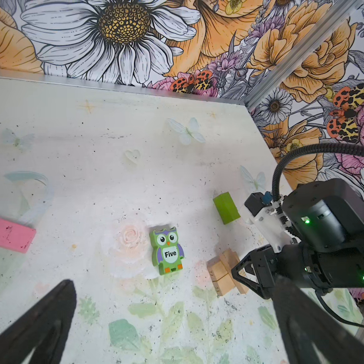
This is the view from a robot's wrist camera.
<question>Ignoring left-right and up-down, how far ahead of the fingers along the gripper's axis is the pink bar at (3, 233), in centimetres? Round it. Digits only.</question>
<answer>14</answer>
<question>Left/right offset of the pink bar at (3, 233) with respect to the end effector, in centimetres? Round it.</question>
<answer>left by 22</answer>
